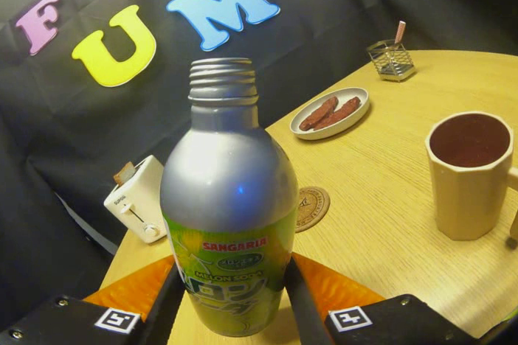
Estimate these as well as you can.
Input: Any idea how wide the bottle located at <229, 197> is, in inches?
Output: That'd be about 2.2 in.
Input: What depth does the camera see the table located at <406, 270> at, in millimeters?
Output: Maybe 158 mm.
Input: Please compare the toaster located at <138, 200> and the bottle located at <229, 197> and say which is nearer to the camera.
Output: Going with the bottle.
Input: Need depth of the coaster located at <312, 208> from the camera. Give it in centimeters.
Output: Depth: 31.2 cm.
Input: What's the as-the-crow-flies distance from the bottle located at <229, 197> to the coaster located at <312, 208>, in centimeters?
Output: approx 25.7 cm
